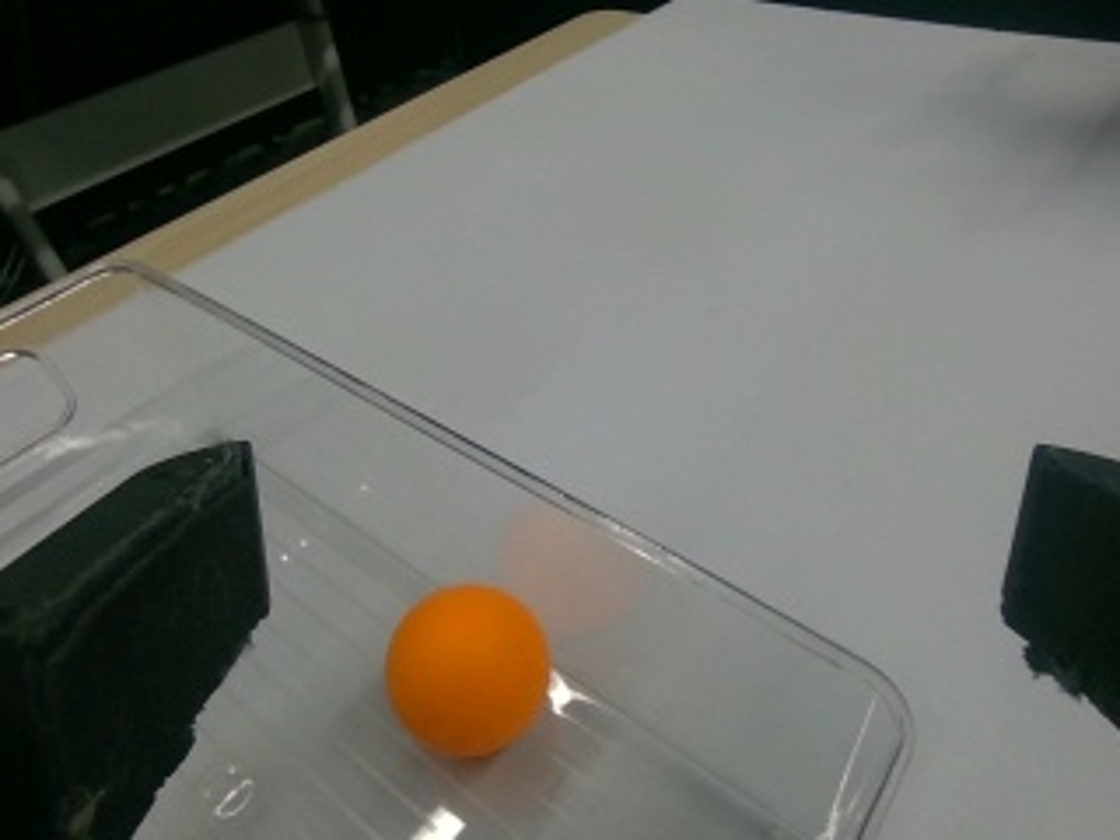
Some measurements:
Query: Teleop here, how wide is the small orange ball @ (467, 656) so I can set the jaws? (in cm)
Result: 3.8 cm.
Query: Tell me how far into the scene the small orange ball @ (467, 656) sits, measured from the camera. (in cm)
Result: 17.3 cm.
